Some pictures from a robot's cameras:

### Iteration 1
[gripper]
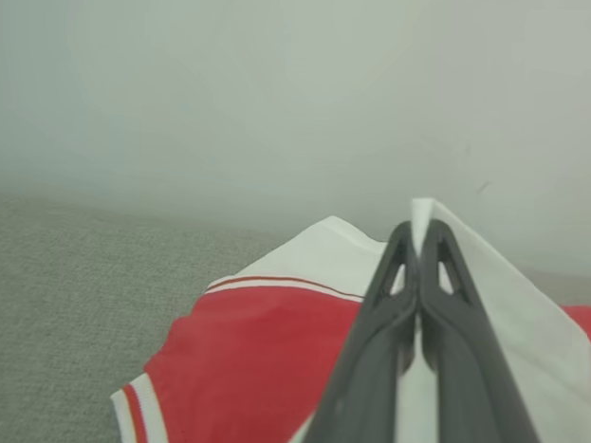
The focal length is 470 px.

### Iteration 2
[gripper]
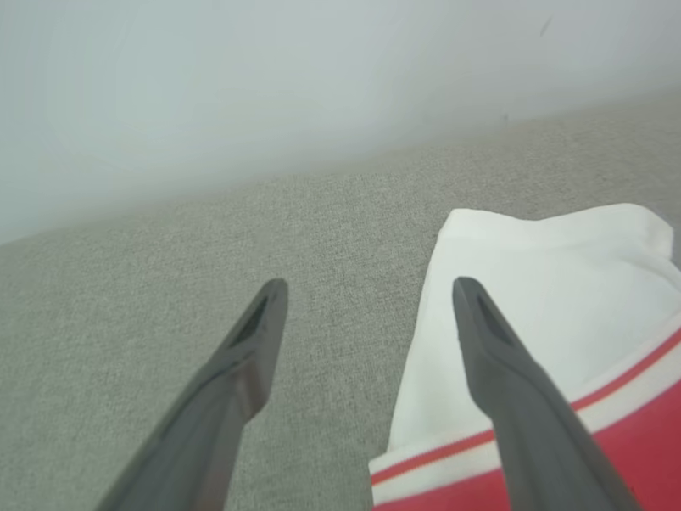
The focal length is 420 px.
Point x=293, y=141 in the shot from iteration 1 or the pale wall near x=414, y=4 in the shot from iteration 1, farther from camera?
point x=293, y=141 in the shot from iteration 1
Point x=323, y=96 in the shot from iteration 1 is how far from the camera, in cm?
about 42.2 cm

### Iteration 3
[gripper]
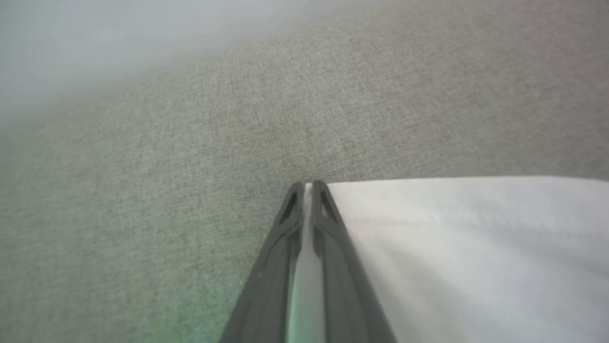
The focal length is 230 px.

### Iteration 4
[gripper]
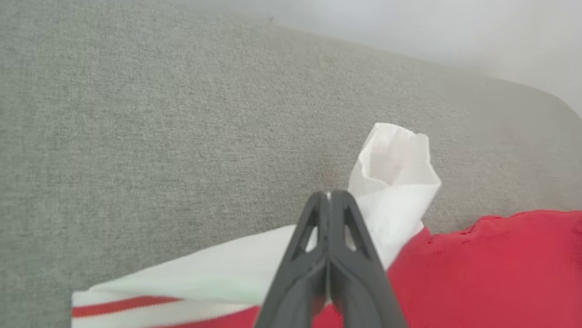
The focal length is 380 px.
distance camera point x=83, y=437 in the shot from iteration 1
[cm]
about 18.4 cm
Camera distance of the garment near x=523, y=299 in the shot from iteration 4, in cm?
about 23.3 cm
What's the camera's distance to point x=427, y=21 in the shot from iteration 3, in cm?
about 11.2 cm
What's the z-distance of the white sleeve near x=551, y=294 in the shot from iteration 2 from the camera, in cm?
about 18.2 cm
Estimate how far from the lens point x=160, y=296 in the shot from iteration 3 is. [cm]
about 8.1 cm
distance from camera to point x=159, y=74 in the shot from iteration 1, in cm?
about 42.0 cm
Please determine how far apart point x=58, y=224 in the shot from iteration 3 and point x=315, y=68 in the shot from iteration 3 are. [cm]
about 13.3 cm
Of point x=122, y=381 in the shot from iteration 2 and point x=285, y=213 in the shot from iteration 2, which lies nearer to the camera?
point x=122, y=381 in the shot from iteration 2
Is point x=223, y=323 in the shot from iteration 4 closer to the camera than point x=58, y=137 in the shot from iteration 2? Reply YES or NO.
YES
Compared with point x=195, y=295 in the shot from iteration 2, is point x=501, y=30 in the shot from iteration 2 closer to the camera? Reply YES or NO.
NO
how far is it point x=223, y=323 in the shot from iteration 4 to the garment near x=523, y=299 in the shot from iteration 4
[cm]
about 20.6 cm
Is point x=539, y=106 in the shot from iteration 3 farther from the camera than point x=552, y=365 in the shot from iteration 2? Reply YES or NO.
NO
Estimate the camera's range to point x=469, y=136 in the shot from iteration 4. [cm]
about 31.5 cm
